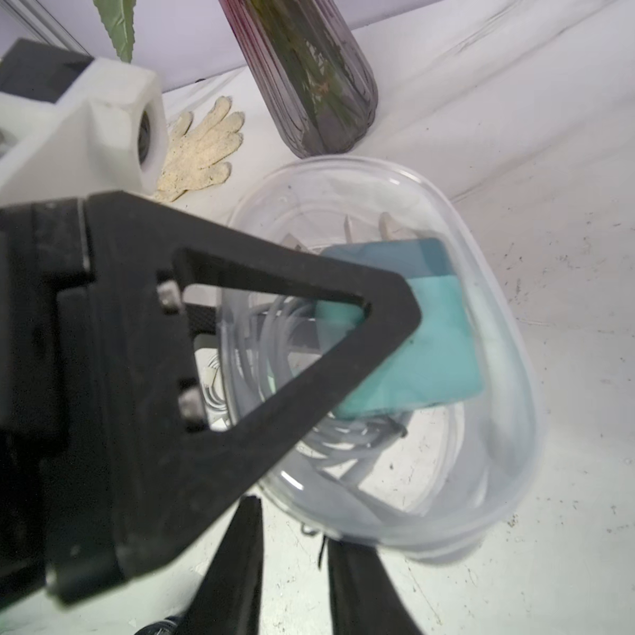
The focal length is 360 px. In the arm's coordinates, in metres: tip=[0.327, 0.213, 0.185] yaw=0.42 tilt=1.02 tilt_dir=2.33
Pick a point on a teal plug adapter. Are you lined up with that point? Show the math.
Teal plug adapter: pixel (433, 339)
Spot straight below the gripper: (292, 513)
Gap right in the picture ~ 0.042 m
Gap up in the picture ~ 0.039 m
Picture right, in the arm's axes = (cos(yaw), sin(yaw)) = (cos(0.42), sin(0.42)) = (0.913, 0.408)
Picture up, in the arm's axes = (-sin(yaw), cos(yaw)) = (-0.408, 0.913)
Move = gap right * picture right + gap up * picture up = 0.042 * (0.913, 0.408) + 0.039 * (-0.408, 0.913) = (0.022, 0.053) m
Goal = tip + move = (0.327, 0.213) + (0.022, 0.053) = (0.349, 0.266) m
Length of the move = sqrt(0.022**2 + 0.053**2) = 0.057 m
Lined up (within 0.02 m)? 0.057 >= 0.02, so no
